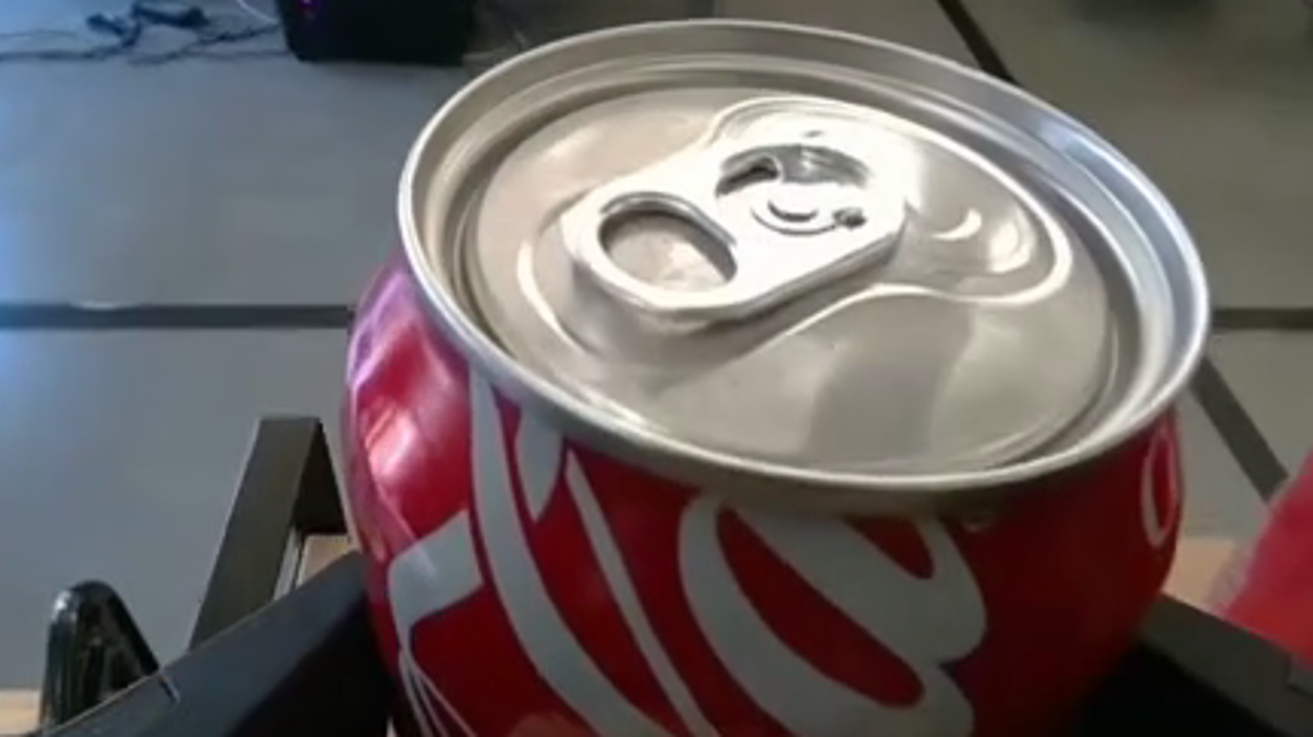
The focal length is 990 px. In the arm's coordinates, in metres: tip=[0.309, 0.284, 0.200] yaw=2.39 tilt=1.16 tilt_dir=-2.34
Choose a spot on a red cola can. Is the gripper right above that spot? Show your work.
Red cola can: at (775, 482)
Where the gripper would land: (689, 600)
Error right in the picture ≈ 0.001 m
Error up in the picture ≈ -0.021 m (measured in the arm's xy plane; from this camera angle, the point appears above the landing spot)
Picture right, in the arm's axes = (cos(yaw), sin(yaw)) = (cos(2.39), sin(2.39)) = (-0.731, 0.683)
Picture up, in the arm's axes = (-sin(yaw), cos(yaw)) = (-0.683, -0.731)
Move = error right × picture right + error up × picture up = 0.001 × (-0.731, 0.683) + (-0.021) × (-0.683, -0.731) = (0.014, 0.016) m
Target = tip + move = (0.309, 0.284) + (0.014, 0.016) = (0.323, 0.300) m
Distance to move = √(0.014² + 0.016²) = 0.021 m
Lined up (within 0.02 m)? 0.021 ≥ 0.02, so no
